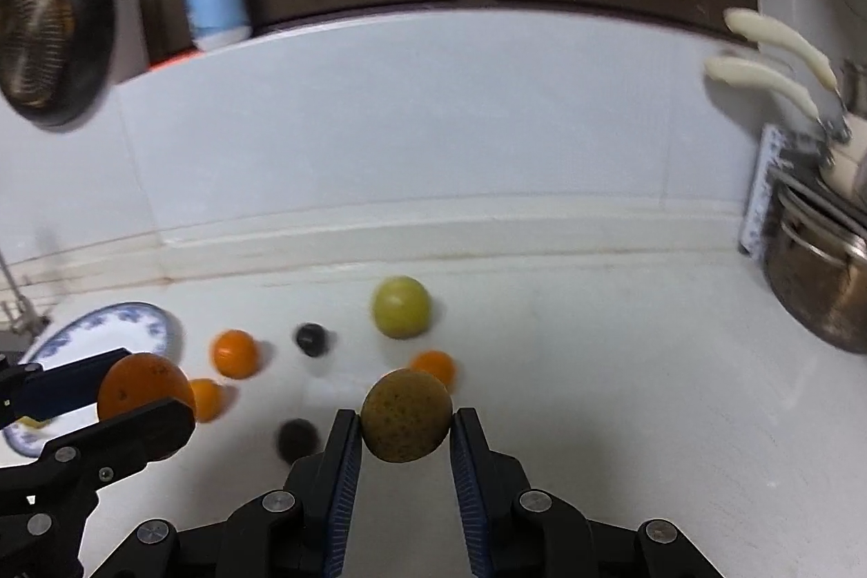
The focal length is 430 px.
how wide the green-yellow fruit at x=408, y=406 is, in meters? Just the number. 0.025
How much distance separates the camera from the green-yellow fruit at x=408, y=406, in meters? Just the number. 0.110
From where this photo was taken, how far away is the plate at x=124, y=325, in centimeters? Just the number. 38.6
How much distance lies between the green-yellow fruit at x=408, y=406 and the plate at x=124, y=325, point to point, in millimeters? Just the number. 407
